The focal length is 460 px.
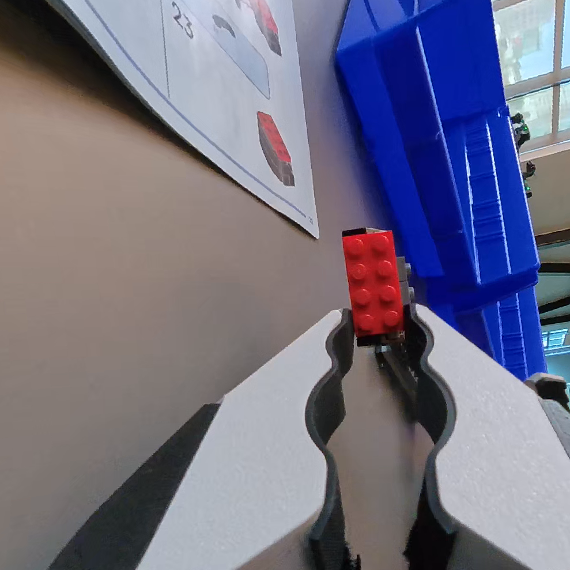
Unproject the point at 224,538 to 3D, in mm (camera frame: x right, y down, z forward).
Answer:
(-8, 38, 67)

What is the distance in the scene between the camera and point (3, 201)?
9.7cm

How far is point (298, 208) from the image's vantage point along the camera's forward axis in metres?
0.207

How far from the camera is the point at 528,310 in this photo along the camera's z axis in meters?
0.587

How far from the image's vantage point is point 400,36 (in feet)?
0.864

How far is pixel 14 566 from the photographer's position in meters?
0.079

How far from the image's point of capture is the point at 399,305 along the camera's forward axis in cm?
14.3

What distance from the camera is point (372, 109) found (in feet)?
1.002

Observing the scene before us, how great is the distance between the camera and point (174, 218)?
0.447 ft

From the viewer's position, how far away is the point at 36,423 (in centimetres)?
9.0
